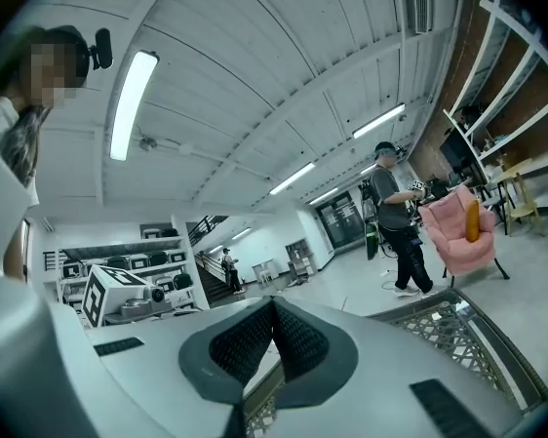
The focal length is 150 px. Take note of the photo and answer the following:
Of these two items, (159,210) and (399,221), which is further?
(159,210)

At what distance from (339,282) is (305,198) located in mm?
3257

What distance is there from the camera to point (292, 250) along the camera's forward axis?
482.9 cm

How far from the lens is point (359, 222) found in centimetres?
484.5

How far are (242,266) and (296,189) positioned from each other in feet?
11.065

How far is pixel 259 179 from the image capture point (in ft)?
12.043

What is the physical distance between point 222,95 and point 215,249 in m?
4.918

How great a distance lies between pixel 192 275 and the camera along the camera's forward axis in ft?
7.653

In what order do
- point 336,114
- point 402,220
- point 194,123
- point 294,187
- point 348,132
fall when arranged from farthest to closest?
point 294,187 > point 348,132 > point 336,114 > point 194,123 > point 402,220

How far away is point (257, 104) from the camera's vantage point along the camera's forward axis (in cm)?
177.0

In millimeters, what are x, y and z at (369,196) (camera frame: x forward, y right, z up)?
(1332, 957, 231)

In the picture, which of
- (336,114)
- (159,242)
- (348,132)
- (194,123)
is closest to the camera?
(194,123)

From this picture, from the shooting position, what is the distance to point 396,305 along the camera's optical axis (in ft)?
4.016

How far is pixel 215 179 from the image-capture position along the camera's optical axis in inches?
106.42

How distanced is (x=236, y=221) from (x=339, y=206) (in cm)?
374.1

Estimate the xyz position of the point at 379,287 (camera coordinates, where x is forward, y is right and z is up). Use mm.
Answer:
(1841, 1620, -1032)

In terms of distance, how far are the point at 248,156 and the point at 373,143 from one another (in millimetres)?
3846

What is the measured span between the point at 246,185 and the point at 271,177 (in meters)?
0.686

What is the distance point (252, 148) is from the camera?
2.266 meters

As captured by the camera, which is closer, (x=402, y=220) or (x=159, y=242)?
(x=402, y=220)

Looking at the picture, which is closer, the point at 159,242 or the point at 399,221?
the point at 399,221

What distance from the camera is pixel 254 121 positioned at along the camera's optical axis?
2021mm

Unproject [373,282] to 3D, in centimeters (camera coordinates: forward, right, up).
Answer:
(210.4, 170.4, -106.8)
